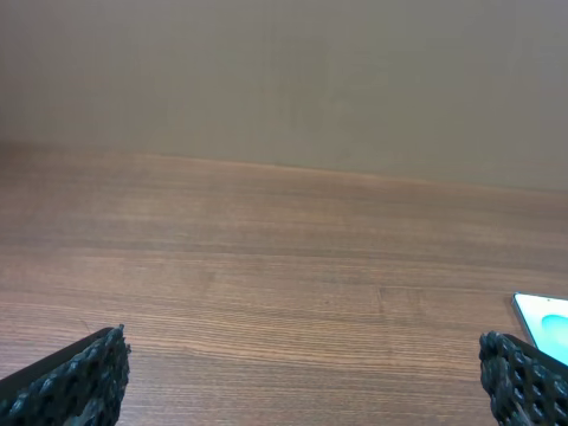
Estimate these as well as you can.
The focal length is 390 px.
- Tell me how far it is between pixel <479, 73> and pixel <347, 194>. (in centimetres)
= 26.1
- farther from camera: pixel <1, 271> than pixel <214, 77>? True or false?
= false
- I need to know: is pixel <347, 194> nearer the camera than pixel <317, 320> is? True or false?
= false
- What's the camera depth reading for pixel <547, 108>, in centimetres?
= 54.9
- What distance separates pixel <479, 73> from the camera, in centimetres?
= 53.5
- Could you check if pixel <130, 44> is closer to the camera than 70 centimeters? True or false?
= true
